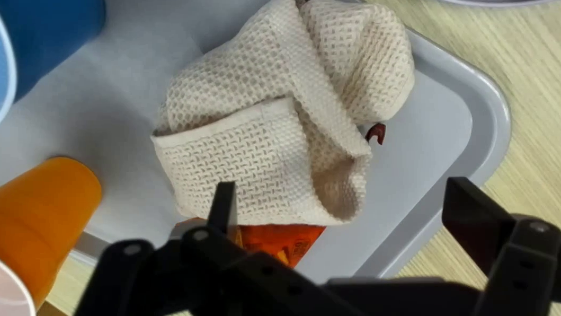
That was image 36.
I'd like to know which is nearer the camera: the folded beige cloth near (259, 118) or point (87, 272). the folded beige cloth near (259, 118)
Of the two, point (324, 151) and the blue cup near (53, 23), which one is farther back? point (324, 151)
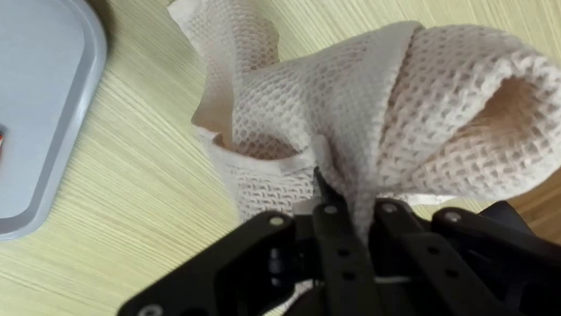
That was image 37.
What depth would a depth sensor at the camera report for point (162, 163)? about 0.428m
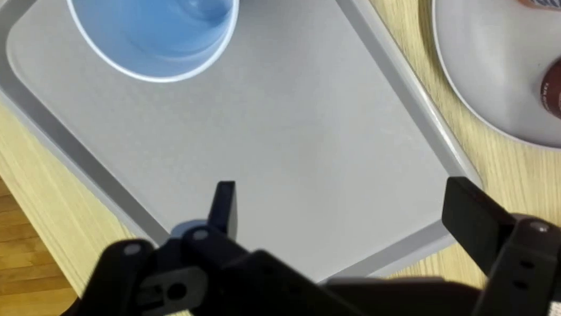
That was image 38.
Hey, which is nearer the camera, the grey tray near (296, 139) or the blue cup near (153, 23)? the blue cup
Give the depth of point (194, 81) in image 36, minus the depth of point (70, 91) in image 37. -0.124m
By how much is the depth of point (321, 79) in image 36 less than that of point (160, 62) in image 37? 0.150m
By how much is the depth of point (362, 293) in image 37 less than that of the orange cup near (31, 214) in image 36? 0.164m
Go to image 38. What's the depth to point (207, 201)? about 0.386m
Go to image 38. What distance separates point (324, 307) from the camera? about 0.079m
